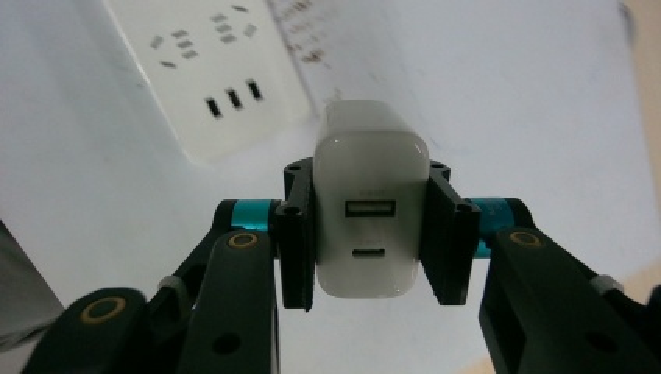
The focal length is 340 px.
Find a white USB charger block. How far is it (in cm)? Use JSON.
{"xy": [368, 240], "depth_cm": 10.0}
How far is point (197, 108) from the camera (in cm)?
21.1
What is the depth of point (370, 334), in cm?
29.3
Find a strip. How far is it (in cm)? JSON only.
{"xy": [211, 70], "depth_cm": 20.9}
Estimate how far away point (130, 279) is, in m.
0.25
